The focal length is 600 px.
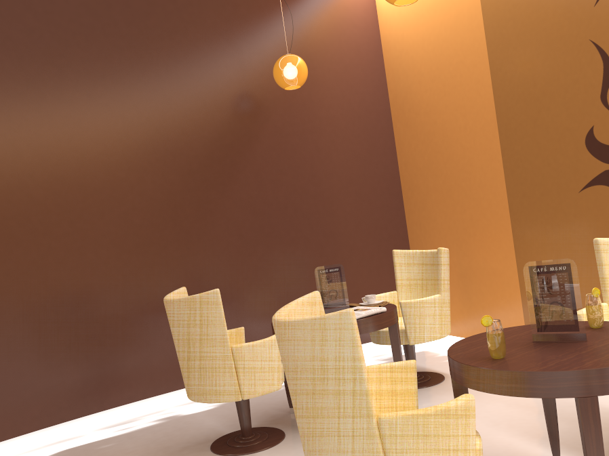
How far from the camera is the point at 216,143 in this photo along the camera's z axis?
5.38 meters

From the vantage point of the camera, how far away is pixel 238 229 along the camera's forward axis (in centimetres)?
542

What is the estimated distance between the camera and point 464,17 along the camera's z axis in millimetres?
4983

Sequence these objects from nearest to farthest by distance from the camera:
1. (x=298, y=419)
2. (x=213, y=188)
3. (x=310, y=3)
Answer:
1. (x=298, y=419)
2. (x=213, y=188)
3. (x=310, y=3)

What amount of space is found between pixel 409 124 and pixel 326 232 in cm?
134

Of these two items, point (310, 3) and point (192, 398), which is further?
point (310, 3)

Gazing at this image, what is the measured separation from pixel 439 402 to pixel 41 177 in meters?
3.34

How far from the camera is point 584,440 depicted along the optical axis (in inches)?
79.1

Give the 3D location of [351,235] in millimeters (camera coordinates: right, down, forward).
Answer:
(464, 74, 5915)

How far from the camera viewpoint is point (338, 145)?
592 centimetres

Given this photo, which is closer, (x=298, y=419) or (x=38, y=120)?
(x=298, y=419)

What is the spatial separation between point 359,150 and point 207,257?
74.6 inches

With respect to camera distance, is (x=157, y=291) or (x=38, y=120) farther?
(x=157, y=291)

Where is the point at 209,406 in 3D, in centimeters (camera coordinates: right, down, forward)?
(-75, 142, 476)

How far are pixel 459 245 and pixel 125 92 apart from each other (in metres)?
3.18

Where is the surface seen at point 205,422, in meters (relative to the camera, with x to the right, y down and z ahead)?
(-0.72, 1.41, 4.34)

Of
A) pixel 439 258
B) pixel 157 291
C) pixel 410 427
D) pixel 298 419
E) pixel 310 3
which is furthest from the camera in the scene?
pixel 310 3

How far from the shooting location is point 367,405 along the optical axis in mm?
1815

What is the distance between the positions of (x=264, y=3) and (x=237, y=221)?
2.08m

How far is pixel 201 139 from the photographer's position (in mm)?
5315

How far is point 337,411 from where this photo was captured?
1865 millimetres

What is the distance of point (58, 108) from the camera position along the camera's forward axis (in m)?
4.70

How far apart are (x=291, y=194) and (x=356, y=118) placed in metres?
1.05
